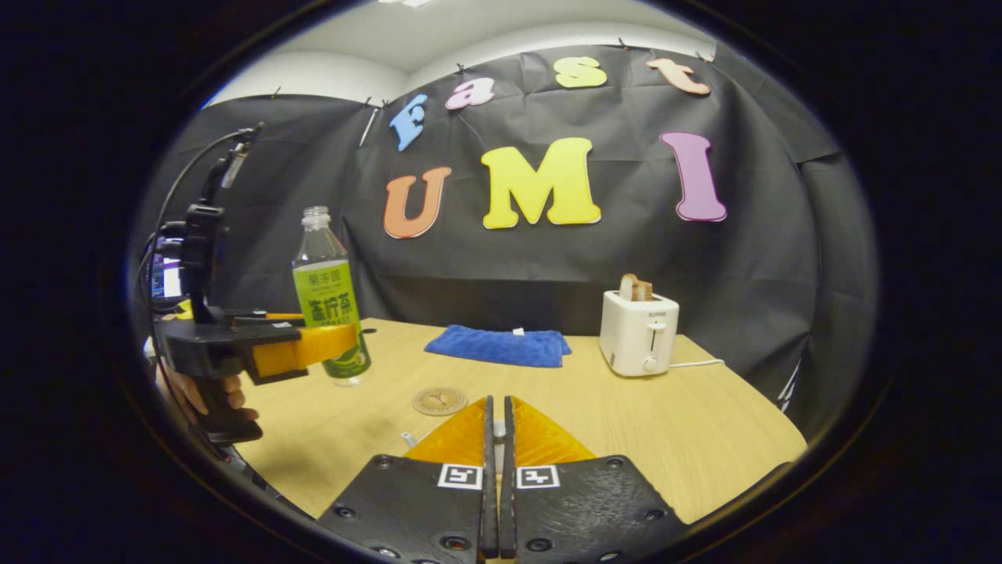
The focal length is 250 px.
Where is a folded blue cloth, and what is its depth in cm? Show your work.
Position in the image: (497, 348)
Endpoints: (430, 342), (571, 350)
Size in pixels = sqrt((571 - 430)^2 + (350 - 342)^2) = 141 px
True size ≈ 37.0 cm
Distance = focal length * true size / size in pixels = 250 * 37.0 / 141 = 65.6 cm
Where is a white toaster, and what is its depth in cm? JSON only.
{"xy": [638, 334], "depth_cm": 39.9}
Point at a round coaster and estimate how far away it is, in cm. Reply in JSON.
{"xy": [440, 399], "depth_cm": 36.9}
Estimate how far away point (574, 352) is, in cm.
58.3
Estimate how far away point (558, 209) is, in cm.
66.4
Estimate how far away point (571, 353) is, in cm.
58.3
